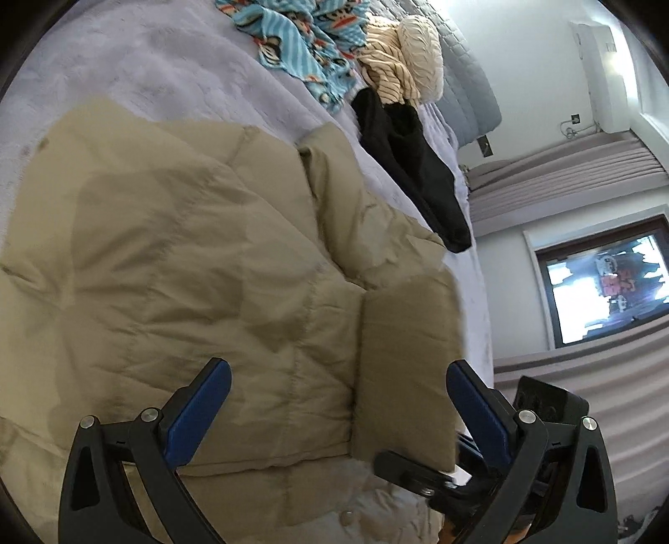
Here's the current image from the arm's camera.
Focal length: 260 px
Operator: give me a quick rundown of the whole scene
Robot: A wrist or hand-held camera looks down at a bed in a bedroom, with a large jacket spread out in front of two black gripper fingers with blue pads. More clothes or fabric items are bunched further up the bed, near the headboard. Curtains, a window and a white wall unit are off to the right.
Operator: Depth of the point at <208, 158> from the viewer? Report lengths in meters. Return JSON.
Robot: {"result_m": 0.128}
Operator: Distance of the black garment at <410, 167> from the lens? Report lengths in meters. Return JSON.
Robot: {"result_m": 0.477}
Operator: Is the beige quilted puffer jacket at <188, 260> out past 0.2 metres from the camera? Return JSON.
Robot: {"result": false}
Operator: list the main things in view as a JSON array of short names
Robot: ["beige puffer jacket", "black garment", "blue patterned fabric", "cream knit-textured items", "bed with pale cover", "grey quilted headboard", "curtains", "window", "white wall unit", "wall outlet", "gripper fingers with blue pads"]
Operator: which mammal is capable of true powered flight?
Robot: the bat
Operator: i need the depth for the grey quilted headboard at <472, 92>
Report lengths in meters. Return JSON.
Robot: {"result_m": 1.081}
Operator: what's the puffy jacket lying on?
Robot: It's lying on a bed with a pale lavender-grey cover.
